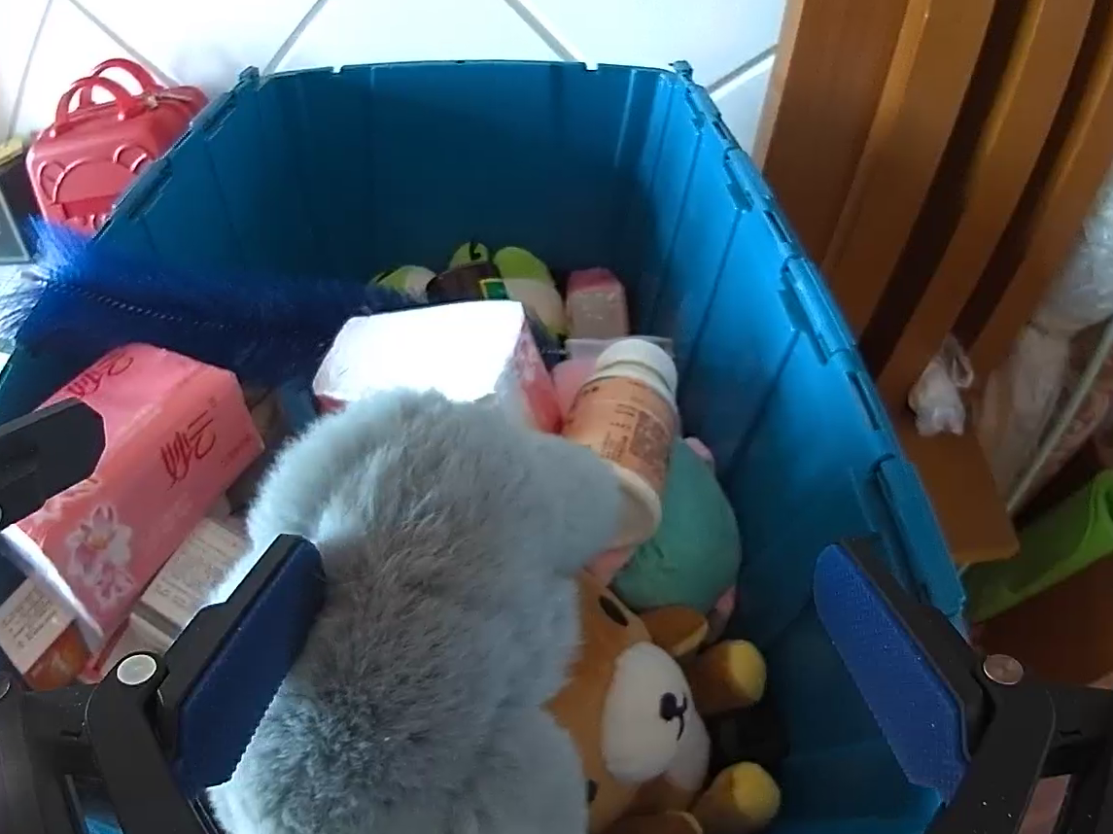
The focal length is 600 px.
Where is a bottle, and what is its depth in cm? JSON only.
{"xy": [622, 414], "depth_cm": 25.3}
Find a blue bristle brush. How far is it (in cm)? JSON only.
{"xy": [87, 295], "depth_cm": 22.1}
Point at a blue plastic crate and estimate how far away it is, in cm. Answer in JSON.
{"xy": [358, 168], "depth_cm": 52.7}
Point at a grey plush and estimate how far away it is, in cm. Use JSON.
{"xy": [406, 770], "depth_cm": 9.0}
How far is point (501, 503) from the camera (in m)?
0.126
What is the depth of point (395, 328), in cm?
25.0
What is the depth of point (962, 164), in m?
0.589
